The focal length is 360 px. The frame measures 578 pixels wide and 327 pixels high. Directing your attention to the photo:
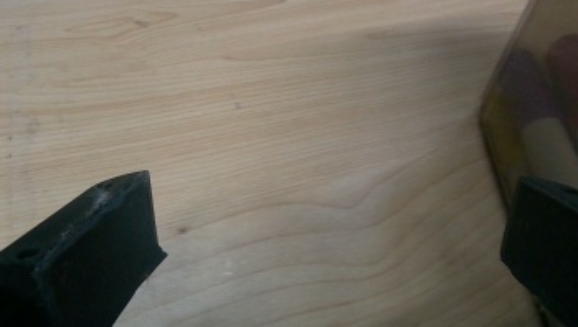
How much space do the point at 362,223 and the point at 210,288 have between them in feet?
0.205

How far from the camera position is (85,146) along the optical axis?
156 mm

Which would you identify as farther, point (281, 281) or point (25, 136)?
point (25, 136)

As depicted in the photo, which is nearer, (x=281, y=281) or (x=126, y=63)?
(x=281, y=281)

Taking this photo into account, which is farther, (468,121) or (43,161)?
(468,121)

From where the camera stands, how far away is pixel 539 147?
12.2 centimetres

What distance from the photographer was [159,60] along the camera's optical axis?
7.74 inches

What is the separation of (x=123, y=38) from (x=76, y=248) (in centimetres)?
17.6

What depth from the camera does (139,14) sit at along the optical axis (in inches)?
8.78

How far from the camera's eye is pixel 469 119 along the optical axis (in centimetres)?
18.5

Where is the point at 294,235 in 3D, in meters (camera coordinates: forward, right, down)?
(0.137, 0.002, 0.028)

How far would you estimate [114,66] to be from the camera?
0.624 ft

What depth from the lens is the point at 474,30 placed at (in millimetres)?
242

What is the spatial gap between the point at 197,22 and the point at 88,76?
73 mm

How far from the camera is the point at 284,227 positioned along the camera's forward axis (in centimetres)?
13.9

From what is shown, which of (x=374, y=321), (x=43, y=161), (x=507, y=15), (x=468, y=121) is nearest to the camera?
(x=374, y=321)

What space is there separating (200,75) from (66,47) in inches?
3.01

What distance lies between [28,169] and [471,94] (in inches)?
8.57

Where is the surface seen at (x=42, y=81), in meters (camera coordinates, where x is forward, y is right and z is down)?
(0.179, -0.122, -0.040)

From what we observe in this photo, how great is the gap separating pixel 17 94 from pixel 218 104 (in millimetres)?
95

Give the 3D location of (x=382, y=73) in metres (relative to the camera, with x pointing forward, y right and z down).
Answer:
(0.204, 0.053, -0.051)

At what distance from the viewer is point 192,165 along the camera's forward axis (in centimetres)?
15.4

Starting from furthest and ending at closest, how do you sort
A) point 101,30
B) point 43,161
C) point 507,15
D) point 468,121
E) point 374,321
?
1. point 507,15
2. point 101,30
3. point 468,121
4. point 43,161
5. point 374,321
